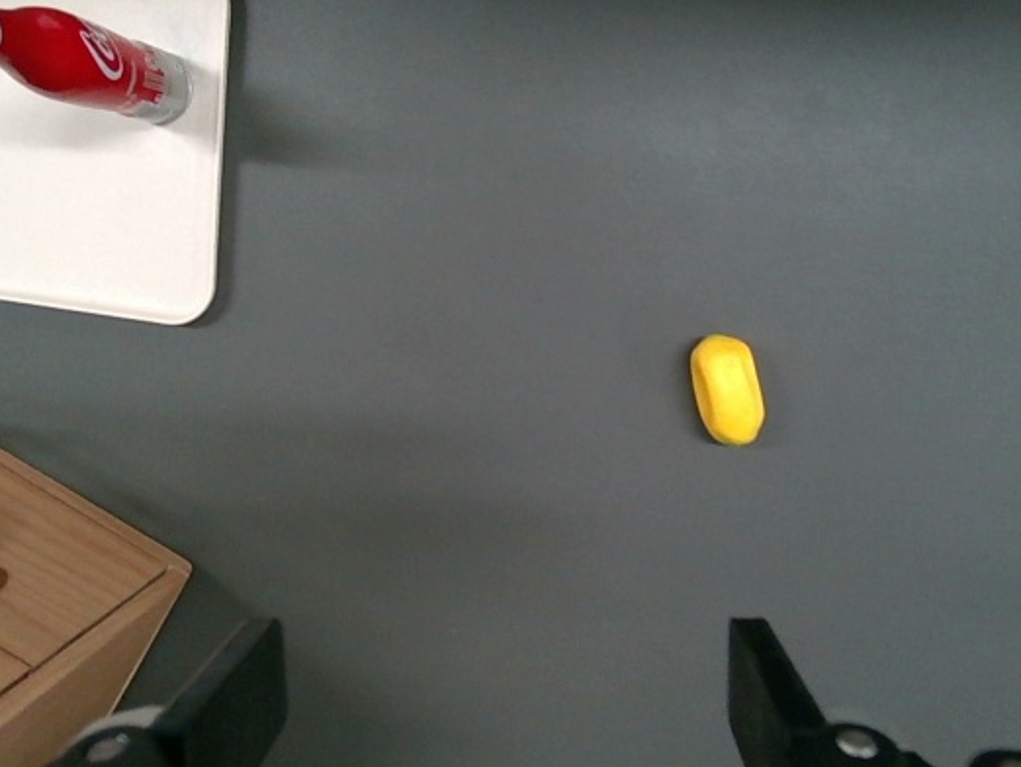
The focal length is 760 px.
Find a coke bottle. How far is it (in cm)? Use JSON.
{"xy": [67, 55], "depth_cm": 43.3}
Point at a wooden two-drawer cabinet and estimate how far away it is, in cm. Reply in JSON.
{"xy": [30, 589], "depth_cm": 50.6}
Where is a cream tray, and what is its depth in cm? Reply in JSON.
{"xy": [45, 220], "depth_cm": 57.4}
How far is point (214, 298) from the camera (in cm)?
58.0
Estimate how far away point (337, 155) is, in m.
0.555
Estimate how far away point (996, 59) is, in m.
0.522
